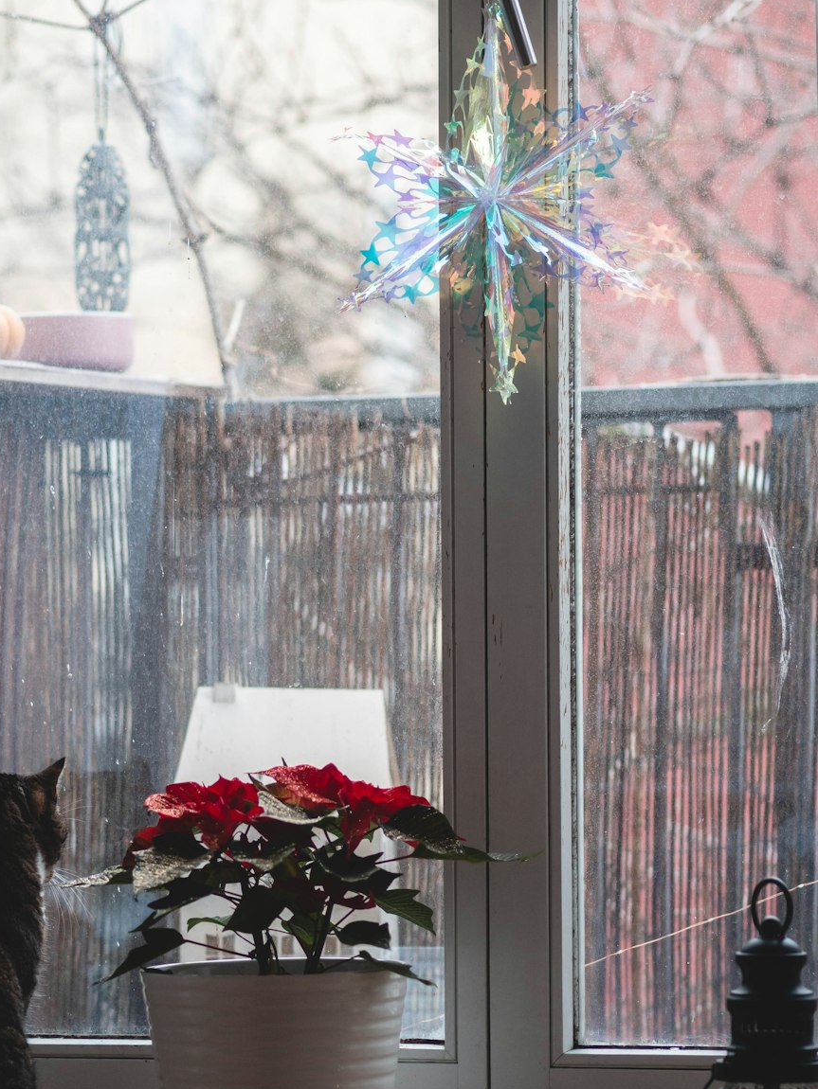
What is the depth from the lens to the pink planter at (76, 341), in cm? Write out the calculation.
Edge pixels: (24, 335), (133, 343)
Real size parallel to the image plane ≈ 10.8 cm
Size in the image = √((133 − 24)² + (343 − 335)²) = 109 px
Focal length ≈ 3960 px
Distance = focal length × real size / size in the image = 3960 × 10.8 / 109 = 392.4 cm
